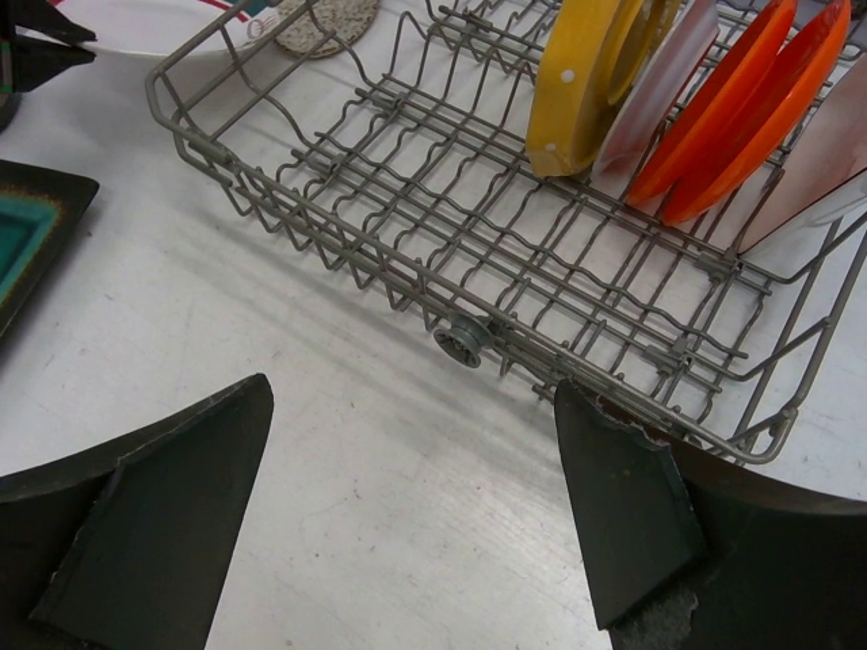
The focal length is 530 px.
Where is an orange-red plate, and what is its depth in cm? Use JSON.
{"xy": [780, 100], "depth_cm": 26.8}
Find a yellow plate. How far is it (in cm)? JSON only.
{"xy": [603, 39], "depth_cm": 27.3}
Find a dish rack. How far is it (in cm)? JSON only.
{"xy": [396, 175], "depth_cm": 41.8}
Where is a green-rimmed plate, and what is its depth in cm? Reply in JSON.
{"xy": [44, 202], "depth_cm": 41.7}
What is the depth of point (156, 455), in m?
0.089
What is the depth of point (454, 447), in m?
0.335
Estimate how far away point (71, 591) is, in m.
0.068
